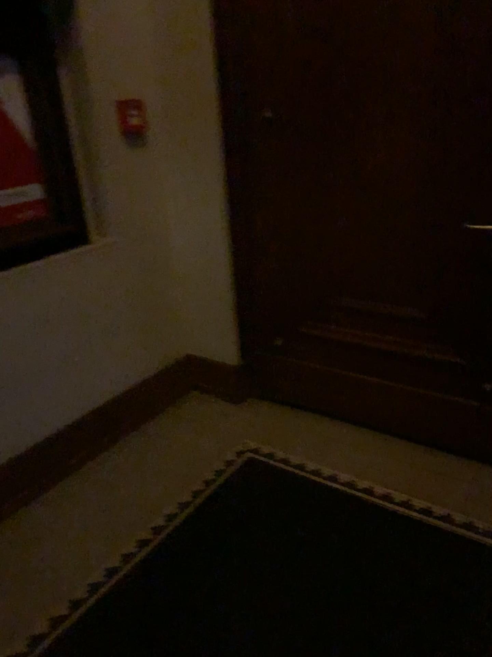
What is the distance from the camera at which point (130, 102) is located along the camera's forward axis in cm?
247

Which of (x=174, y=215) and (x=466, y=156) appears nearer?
(x=466, y=156)

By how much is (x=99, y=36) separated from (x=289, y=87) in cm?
83

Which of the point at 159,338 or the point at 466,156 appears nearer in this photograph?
the point at 466,156

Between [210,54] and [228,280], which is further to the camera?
[228,280]

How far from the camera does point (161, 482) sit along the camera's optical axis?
7.81ft

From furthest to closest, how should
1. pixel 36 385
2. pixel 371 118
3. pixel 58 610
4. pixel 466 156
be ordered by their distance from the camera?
1. pixel 36 385
2. pixel 371 118
3. pixel 466 156
4. pixel 58 610

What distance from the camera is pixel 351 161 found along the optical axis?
2252mm

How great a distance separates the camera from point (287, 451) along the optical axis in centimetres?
252

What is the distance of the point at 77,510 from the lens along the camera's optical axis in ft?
7.34

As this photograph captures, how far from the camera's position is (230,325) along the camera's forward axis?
9.44 feet

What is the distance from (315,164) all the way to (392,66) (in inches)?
19.0

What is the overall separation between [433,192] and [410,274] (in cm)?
35

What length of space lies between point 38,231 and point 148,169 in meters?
0.65

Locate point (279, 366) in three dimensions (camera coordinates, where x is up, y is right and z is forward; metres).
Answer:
(-0.24, 0.18, 2.83)

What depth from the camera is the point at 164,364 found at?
9.82 ft

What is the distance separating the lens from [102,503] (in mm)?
2271

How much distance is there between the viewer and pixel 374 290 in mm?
2406

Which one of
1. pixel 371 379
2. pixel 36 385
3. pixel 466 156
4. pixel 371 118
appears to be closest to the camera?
pixel 466 156

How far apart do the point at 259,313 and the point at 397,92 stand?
1.23 meters

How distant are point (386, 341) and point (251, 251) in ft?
2.62

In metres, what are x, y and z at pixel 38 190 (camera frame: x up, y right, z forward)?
(0.55, -0.86, 2.27)

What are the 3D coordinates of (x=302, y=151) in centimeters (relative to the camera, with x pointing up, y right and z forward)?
(73, 25, 235)
